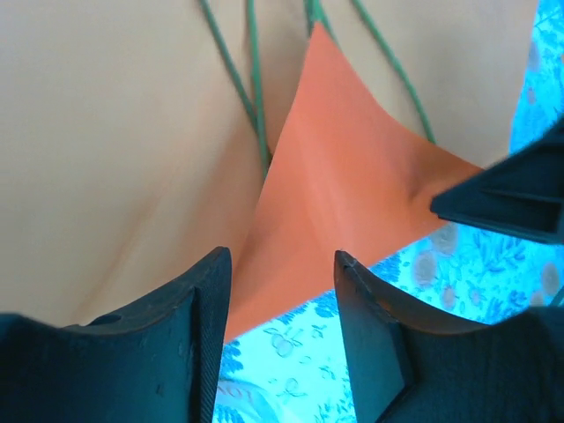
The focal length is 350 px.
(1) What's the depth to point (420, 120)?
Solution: 0.31m.
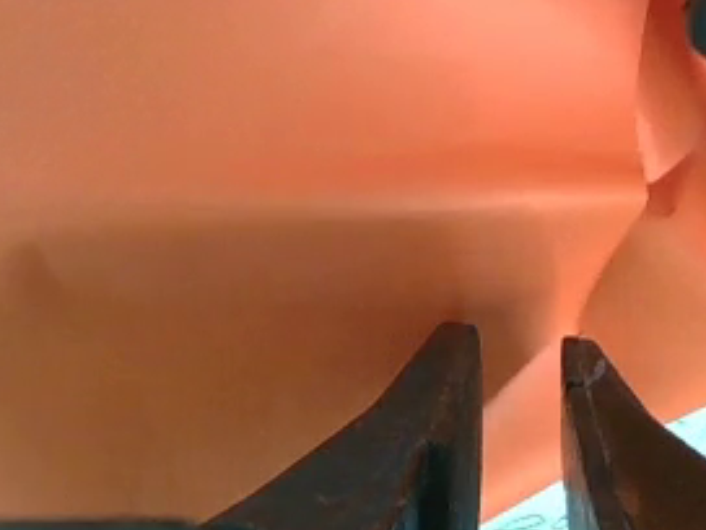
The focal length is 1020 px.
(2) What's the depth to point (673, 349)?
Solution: 0.16m.
